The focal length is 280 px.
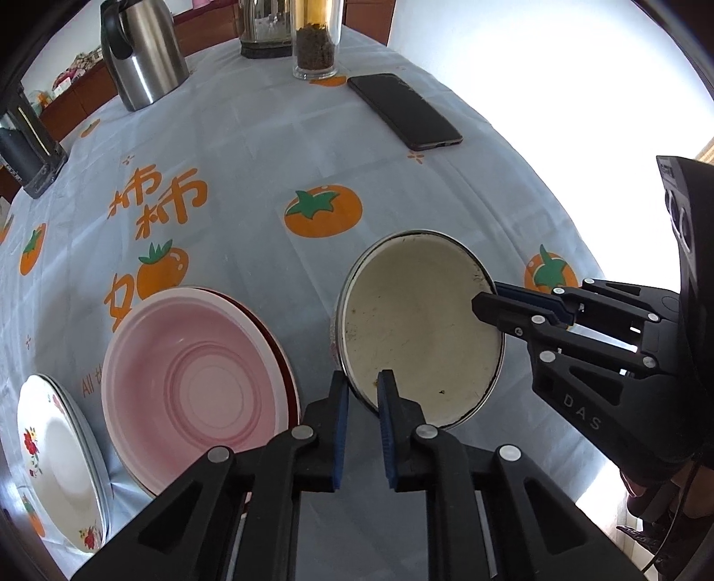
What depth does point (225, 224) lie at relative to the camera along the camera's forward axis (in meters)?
0.201

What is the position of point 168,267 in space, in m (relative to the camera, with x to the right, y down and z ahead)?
(-0.160, -0.034, 0.187)

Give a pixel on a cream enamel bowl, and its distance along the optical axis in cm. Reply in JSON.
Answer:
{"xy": [419, 331], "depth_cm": 16.4}

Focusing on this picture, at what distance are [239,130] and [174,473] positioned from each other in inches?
12.43

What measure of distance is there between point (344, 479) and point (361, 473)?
0.47 inches

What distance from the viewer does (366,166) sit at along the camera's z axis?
0.758 ft

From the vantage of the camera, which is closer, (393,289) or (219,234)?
(393,289)

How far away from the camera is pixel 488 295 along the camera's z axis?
0.146 meters

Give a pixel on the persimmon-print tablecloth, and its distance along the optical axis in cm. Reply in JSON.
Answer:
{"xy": [267, 157], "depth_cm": 22.5}

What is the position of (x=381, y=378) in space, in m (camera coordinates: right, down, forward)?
(0.009, 0.030, 0.114)

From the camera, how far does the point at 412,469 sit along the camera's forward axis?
67 millimetres

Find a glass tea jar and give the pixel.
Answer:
(314, 40)

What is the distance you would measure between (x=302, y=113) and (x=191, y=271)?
0.210 m

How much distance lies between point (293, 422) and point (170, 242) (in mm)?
191

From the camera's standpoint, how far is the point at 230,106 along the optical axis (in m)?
0.247

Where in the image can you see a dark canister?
(26,152)

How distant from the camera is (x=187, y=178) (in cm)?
21.1

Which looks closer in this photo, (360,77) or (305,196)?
(305,196)

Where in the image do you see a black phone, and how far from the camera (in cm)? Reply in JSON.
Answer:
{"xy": [401, 111], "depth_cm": 25.3}

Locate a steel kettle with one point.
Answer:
(140, 49)

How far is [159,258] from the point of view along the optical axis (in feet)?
0.616

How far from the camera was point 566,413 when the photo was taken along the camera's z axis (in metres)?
0.078
